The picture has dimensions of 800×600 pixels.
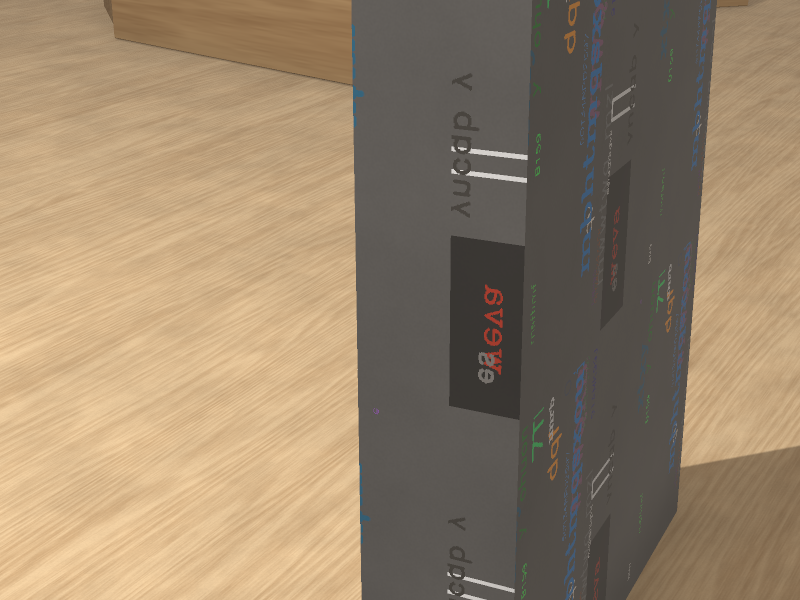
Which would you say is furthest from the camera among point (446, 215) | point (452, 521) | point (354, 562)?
point (354, 562)

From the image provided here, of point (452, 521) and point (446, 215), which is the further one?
point (452, 521)

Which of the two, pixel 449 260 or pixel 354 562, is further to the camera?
pixel 354 562

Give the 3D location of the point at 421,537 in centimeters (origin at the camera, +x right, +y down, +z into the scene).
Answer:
(0.7, 7.4, 42.3)

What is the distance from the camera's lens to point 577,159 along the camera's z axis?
0.405 metres

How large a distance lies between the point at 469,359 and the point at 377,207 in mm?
51

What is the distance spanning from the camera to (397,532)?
426 millimetres

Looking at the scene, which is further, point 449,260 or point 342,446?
point 342,446

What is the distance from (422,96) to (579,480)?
15.7cm

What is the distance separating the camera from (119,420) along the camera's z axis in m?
0.710

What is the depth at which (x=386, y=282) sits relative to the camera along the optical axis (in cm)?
39.8

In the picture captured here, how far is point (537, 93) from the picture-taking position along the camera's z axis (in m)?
0.364

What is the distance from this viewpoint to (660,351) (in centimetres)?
54.0

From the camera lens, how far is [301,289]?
0.891m

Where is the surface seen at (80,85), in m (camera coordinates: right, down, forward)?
(-0.350, -0.235, 1.486)

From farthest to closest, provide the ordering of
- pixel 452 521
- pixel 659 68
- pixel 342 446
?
pixel 342 446 → pixel 659 68 → pixel 452 521

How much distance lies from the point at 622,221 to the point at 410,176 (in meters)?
0.107

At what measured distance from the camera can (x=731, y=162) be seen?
117.9cm

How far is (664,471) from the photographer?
581 mm

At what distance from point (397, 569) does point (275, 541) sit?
17.6 centimetres

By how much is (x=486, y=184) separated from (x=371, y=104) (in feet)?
0.131

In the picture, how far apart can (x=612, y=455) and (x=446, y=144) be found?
0.171 metres

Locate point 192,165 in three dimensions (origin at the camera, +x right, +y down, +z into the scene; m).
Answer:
(-0.180, -0.117, 1.177)
